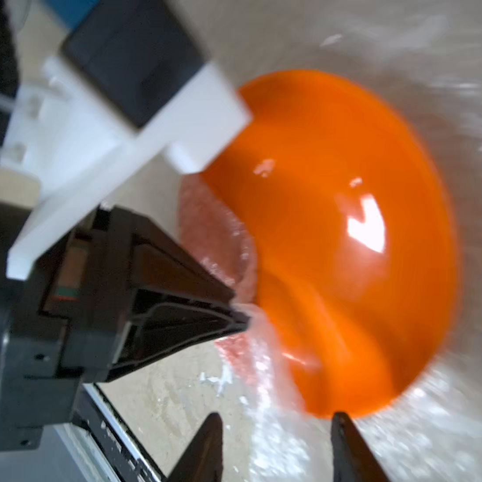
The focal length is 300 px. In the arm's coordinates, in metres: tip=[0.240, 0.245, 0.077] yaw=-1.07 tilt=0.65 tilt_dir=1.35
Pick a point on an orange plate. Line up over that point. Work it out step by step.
Orange plate: pixel (325, 177)
Going straight down, the gripper lands at: (342, 359)
Error right in the picture ≈ -0.009 m
Error up in the picture ≈ 0.088 m
Picture right, in the arm's axes = (cos(yaw), sin(yaw)) = (cos(-1.07), sin(-1.07)) = (0.480, -0.877)
Picture up, in the arm's axes = (-sin(yaw), cos(yaw)) = (0.877, 0.480)
Move = error right × picture right + error up × picture up = -0.009 × (0.480, -0.877) + 0.088 × (0.877, 0.480) = (0.073, 0.050) m
Goal = tip + move = (0.240, 0.245) + (0.073, 0.050) = (0.313, 0.295) m
Length of the move = √(0.073² + 0.050²) = 0.088 m
Lined up before the move (within 0.02 m)? 0.088 ≥ 0.02, so no
